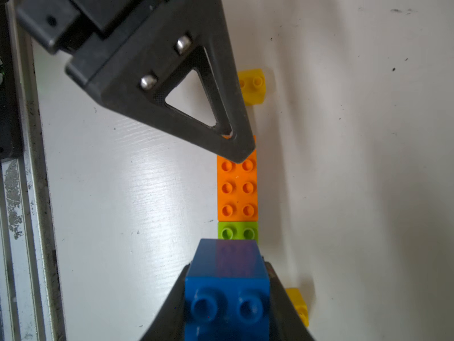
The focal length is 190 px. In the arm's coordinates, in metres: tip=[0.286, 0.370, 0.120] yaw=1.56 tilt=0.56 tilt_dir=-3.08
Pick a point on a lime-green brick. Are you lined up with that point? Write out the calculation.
Lime-green brick: at (232, 230)
Going straight down, the gripper lands at: (221, 277)
Gap right in the image ~ 0.006 m
Gap up in the image ~ 0.012 m
Image right, in the arm's axes = (cos(yaw), sin(yaw)) = (cos(1.56), sin(1.56)) = (0.011, 1.000)
Image up, in the arm's axes = (-sin(yaw), cos(yaw)) = (-1.000, 0.011)
Move = gap right * image right + gap up * image up = 0.006 * (0.011, 1.000) + 0.012 * (-1.000, 0.011) = (-0.012, 0.006) m
Target = tip + move = (0.286, 0.370) + (-0.012, 0.006) = (0.274, 0.376) m
Length of the move = sqrt((-0.012)**2 + 0.006**2) = 0.013 m
Lined up (within 0.02 m)? 0.013 < 0.02, so yes
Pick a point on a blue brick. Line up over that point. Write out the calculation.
Blue brick: at (227, 281)
Going straight down, the gripper lands at: (221, 277)
Gap right in the image ~ 0.003 m
Gap up in the image ~ 0.009 m, after correcting for the viewing angle (in raw pixels, the point is below the landing spot)
Image right, in the arm's axes = (cos(yaw), sin(yaw)) = (cos(1.56), sin(1.56)) = (0.011, 1.000)
Image up, in the arm's axes = (-sin(yaw), cos(yaw)) = (-1.000, 0.011)
Move = gap right * image right + gap up * image up = 0.003 * (0.011, 1.000) + 0.009 * (-1.000, 0.011) = (-0.009, 0.003) m
Target = tip + move = (0.286, 0.370) + (-0.009, 0.003) = (0.277, 0.373) m
Length of the move = sqrt((-0.009)**2 + 0.003**2) = 0.009 m
Lined up to begin with (within 0.02 m)? 0.009 < 0.02, so yes
